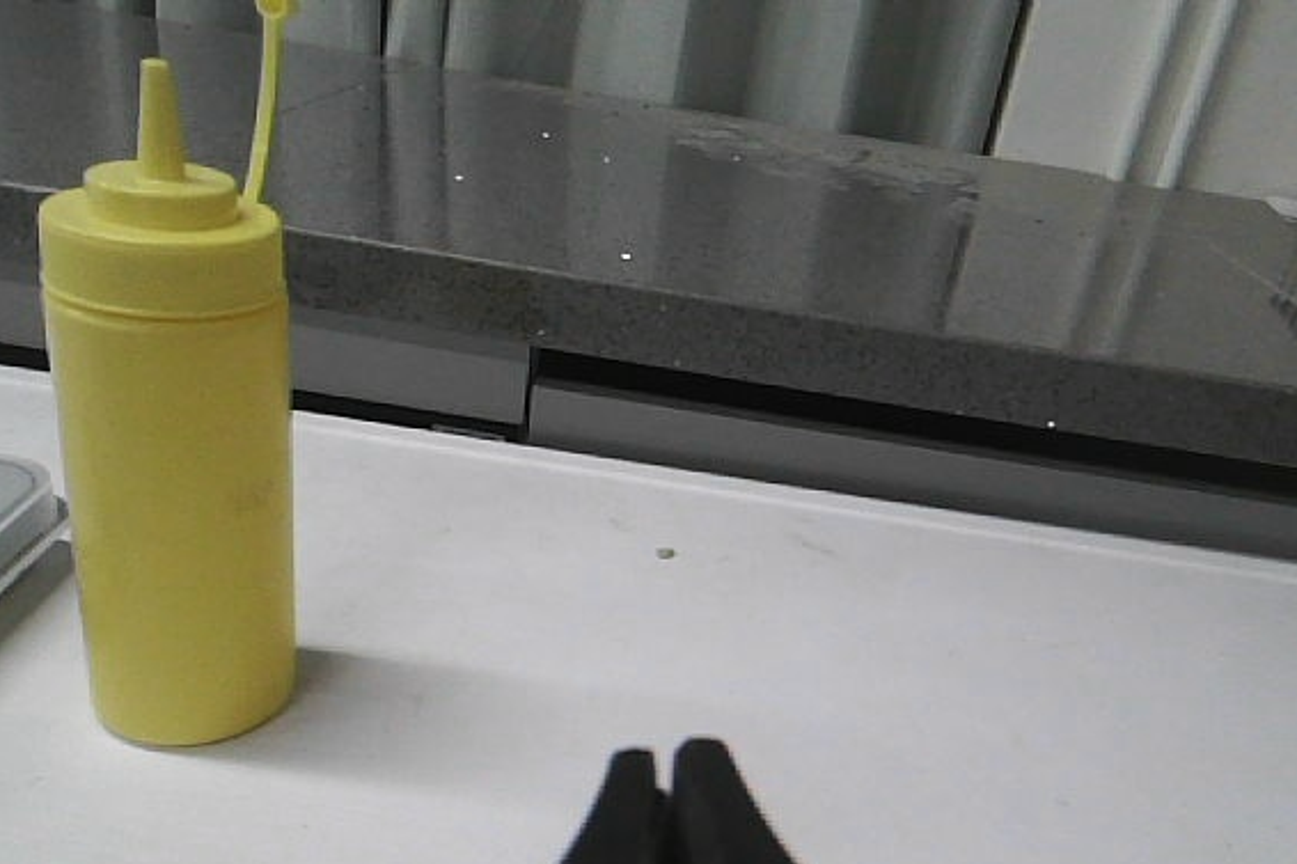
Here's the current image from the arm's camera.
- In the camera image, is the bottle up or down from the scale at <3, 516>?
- Up
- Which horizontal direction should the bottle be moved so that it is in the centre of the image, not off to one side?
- Right
